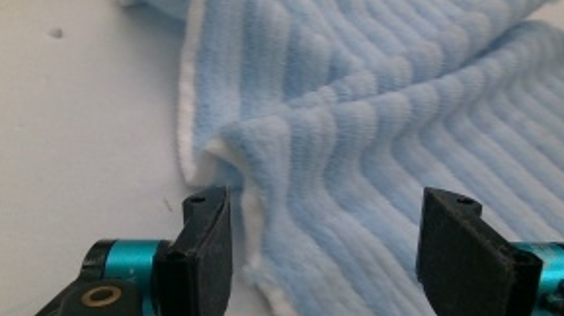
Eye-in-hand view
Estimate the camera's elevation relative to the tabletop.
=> About 119 millimeters.
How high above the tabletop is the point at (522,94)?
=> About 0 millimeters.
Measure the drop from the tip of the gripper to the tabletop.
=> About 29 millimeters.
